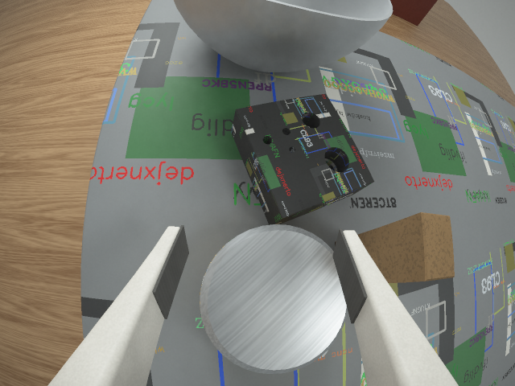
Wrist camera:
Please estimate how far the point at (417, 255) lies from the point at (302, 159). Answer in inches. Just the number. 3.5
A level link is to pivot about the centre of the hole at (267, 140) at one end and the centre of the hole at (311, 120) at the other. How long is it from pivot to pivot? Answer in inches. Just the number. 1.5
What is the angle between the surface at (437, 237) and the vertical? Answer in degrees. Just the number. 90
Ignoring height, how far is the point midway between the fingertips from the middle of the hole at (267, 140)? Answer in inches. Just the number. 2.7
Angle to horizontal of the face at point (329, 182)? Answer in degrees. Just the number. 0
